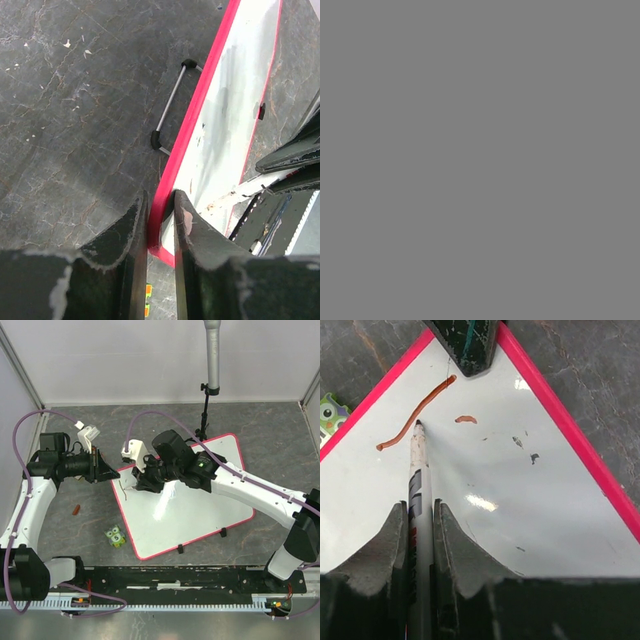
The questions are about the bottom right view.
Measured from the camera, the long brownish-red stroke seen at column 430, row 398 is 6.8 inches away.
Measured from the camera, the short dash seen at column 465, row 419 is 6.7 inches away.
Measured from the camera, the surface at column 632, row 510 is 6.1 inches away.
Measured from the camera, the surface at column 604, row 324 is 15.3 inches away.
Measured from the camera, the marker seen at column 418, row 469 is 6.0 inches away.
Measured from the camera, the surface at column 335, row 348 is 13.8 inches away.
